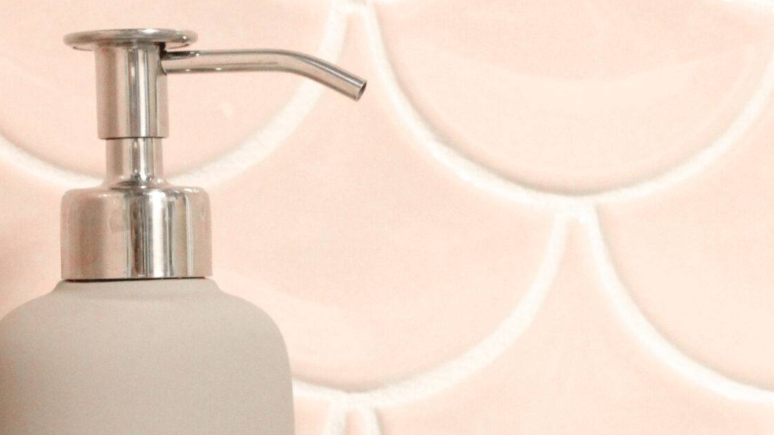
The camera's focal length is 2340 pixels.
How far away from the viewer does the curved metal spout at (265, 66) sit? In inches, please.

20.2 in

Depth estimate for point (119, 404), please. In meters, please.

0.493 m

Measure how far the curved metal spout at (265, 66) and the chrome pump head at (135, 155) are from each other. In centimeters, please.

3.5 cm

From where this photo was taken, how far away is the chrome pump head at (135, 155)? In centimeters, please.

50.6 cm

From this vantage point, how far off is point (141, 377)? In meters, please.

0.493 m

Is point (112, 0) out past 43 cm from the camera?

yep

